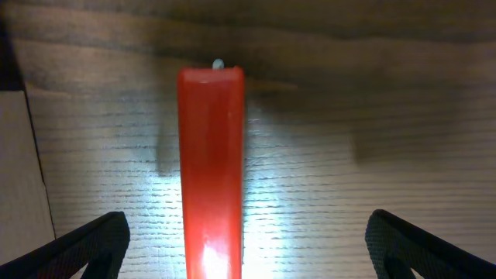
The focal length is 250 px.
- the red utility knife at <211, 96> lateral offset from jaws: 1.1 cm to the left
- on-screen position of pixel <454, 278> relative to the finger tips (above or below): below
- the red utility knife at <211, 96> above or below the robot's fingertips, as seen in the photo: above
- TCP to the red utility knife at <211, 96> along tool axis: 0.7 cm
